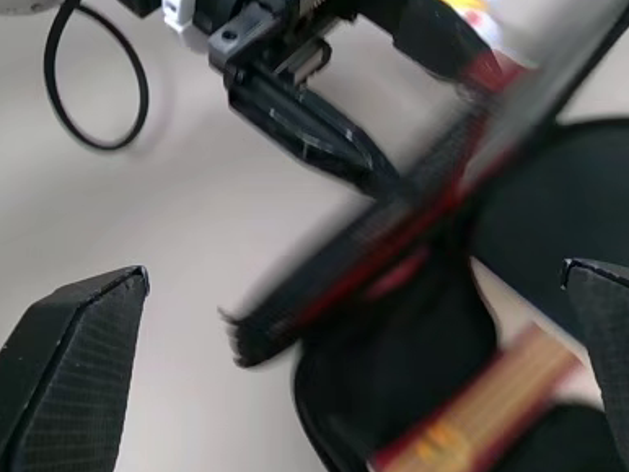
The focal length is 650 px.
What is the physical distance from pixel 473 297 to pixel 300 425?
0.313 ft

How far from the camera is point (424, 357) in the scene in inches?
10.93

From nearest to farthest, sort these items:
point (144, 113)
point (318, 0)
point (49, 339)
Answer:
point (49, 339) < point (318, 0) < point (144, 113)

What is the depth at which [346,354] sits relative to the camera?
0.913 ft

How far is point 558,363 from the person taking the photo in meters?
0.275

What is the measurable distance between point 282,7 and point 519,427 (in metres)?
0.187

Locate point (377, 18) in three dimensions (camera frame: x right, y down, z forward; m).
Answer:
(0.027, -0.095, 0.282)

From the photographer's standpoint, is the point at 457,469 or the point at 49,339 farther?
the point at 457,469

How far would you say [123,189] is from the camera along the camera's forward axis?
350 mm

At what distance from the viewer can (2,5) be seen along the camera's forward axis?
10.06 inches

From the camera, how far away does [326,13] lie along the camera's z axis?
0.264 metres

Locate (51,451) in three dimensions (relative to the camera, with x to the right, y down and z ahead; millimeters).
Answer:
(-28, 23, 67)

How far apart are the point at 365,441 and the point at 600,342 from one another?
176mm

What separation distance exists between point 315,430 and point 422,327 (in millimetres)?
64

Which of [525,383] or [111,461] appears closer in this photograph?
[111,461]

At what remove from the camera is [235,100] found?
246mm

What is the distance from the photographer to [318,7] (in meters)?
0.256

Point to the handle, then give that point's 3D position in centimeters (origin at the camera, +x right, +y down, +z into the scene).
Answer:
(491, 414), at (7.2, 7.2, 26.4)
